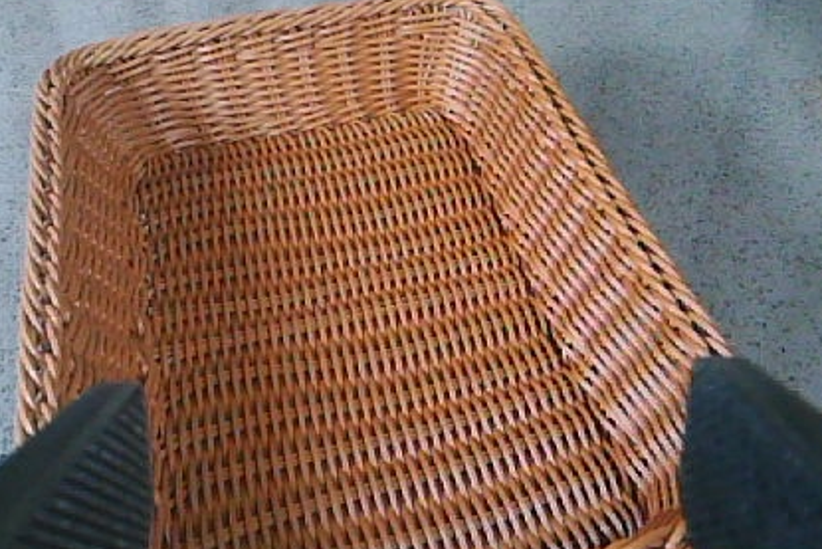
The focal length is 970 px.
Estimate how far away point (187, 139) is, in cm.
51.8
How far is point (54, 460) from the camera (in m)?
0.09
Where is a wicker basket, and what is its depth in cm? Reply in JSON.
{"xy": [411, 335], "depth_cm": 42.1}
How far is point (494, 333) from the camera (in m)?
0.42
